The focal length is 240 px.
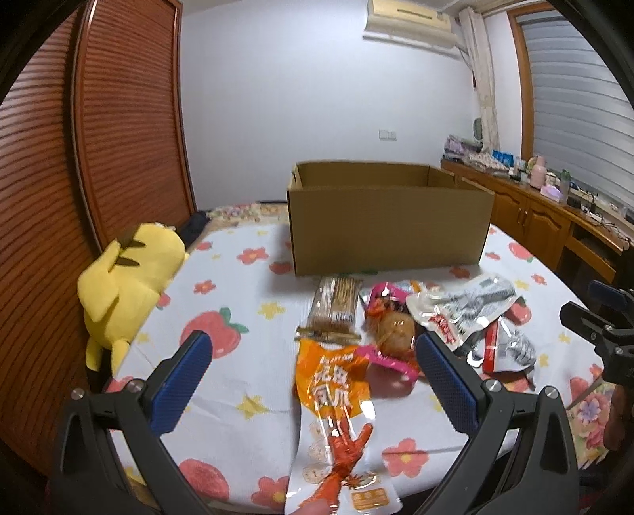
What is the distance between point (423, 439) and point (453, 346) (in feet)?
0.301

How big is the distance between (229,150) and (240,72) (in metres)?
0.735

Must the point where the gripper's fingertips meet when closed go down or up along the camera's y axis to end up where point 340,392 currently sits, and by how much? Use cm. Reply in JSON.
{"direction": "down", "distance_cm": 6.5}

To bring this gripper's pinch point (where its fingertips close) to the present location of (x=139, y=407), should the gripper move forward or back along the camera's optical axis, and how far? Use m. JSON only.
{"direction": "back", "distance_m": 0.082}

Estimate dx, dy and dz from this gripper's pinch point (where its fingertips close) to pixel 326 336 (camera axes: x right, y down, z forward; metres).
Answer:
(0.011, 0.038, 0.101)

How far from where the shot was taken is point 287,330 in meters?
0.248

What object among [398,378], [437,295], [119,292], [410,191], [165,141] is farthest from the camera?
[165,141]

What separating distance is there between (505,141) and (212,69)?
2621mm

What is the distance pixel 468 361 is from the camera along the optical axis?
0.188m

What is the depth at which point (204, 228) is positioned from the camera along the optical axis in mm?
1064

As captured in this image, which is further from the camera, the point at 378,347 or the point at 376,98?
the point at 376,98

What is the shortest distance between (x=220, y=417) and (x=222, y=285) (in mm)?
196

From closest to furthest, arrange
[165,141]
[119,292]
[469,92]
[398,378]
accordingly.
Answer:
[398,378], [119,292], [165,141], [469,92]

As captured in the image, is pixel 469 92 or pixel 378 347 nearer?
pixel 378 347

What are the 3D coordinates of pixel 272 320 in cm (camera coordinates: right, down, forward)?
(-4.7, 6.4, 26.1)

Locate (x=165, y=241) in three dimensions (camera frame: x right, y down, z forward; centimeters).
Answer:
(-41.1, -5.9, 57.6)

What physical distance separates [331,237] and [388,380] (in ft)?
0.601

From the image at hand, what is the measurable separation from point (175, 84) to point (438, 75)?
7.216 ft

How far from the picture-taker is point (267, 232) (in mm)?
469

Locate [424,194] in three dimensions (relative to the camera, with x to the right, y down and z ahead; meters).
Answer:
(0.137, -0.086, 0.275)

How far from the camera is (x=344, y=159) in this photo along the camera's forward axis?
79.58 inches

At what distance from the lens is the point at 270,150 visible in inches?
76.22

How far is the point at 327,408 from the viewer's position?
0.155m

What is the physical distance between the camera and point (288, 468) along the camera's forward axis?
12.4 cm

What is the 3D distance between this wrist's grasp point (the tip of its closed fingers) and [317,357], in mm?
83

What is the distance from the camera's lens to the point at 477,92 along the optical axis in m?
1.420

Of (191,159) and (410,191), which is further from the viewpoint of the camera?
(191,159)
